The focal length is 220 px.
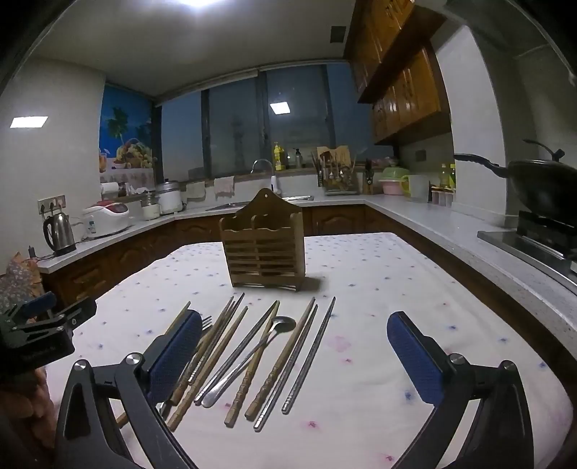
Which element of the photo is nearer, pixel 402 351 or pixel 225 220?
pixel 402 351

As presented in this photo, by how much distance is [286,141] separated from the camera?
2.010m

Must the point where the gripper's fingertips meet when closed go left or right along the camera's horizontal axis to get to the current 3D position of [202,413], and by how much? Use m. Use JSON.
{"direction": "left", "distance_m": 0.089}

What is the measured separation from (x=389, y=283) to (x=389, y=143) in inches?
70.93

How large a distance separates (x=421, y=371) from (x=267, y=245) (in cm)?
34.4

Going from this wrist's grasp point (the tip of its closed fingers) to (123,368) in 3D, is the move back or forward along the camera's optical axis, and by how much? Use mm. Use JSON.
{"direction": "back", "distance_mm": 77}

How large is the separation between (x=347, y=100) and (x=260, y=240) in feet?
6.998

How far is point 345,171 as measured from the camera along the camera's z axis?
66.40 inches

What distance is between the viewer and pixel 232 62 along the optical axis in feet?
5.191

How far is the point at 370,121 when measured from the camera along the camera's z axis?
5.905 feet

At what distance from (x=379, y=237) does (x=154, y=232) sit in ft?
4.679

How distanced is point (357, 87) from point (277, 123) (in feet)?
2.873

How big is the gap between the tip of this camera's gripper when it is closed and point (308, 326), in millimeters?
182

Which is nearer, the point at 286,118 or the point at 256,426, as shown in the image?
the point at 256,426

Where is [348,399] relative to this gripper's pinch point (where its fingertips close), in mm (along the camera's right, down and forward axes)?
(51, 107, 41)

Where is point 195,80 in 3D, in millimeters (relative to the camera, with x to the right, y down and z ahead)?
(-1097, -1870, 1777)

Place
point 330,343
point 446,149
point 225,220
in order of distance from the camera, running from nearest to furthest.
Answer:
1. point 330,343
2. point 225,220
3. point 446,149

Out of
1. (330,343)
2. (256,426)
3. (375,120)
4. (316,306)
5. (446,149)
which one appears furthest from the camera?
(375,120)

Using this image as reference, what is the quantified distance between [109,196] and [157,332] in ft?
5.947

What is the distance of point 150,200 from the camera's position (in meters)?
1.565

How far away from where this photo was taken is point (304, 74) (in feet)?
5.902

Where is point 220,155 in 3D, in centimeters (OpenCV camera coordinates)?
(-77.0, -97.1, 210.9)

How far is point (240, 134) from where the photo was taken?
2037 mm

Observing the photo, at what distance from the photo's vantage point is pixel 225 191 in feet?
6.602

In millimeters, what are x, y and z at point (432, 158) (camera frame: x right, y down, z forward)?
(1010, -644, 1291)

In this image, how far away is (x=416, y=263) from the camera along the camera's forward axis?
0.440m

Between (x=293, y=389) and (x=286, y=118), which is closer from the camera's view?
(x=293, y=389)
